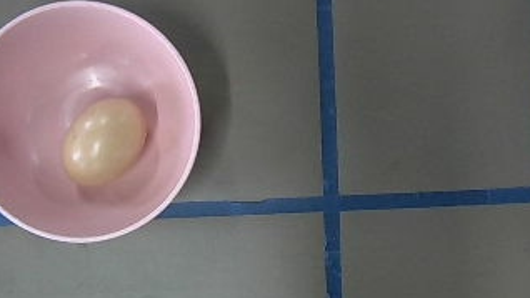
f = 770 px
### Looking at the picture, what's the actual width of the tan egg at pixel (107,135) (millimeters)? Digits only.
59

